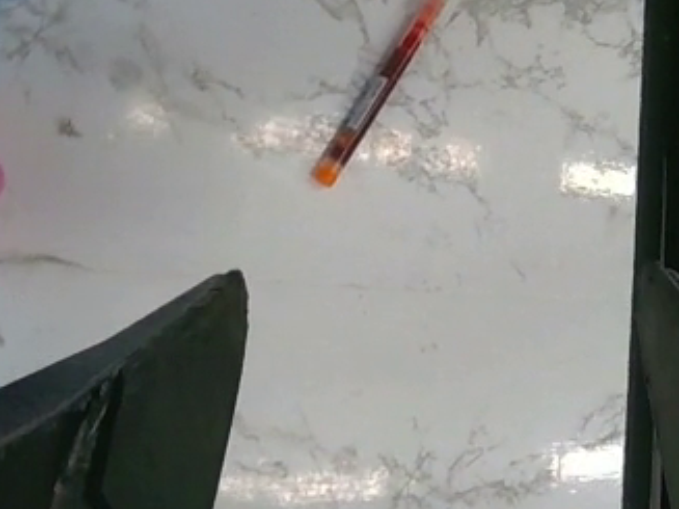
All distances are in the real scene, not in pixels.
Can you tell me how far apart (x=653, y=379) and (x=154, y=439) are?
80 mm

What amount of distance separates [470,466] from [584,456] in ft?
0.23

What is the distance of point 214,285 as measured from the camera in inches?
5.49

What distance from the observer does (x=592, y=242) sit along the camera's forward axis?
43.8cm

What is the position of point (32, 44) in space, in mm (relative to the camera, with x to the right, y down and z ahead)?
(-120, -83, 333)

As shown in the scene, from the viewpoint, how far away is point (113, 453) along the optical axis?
3.81 inches

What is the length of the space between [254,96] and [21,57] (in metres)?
0.09

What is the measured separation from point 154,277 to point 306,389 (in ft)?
0.27

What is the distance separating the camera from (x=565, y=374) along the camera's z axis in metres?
0.43

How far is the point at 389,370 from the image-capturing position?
39.1 centimetres

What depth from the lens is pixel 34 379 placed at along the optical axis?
0.10 metres

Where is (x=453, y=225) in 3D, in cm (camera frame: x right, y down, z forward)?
(5.8, -1.5, 40.5)

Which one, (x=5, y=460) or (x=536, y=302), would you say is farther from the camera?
(x=536, y=302)

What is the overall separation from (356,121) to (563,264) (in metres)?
0.14

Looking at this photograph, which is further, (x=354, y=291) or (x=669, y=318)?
(x=354, y=291)

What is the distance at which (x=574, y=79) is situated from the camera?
0.43m

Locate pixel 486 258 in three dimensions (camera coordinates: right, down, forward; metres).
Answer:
(0.076, 0.002, 0.412)

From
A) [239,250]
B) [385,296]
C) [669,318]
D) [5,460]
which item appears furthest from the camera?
[385,296]

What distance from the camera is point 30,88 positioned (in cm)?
33.3

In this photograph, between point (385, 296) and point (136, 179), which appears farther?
point (385, 296)

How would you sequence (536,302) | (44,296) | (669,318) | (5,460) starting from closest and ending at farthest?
(5,460)
(669,318)
(44,296)
(536,302)

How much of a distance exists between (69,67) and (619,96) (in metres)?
0.29

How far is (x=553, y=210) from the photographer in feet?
1.40
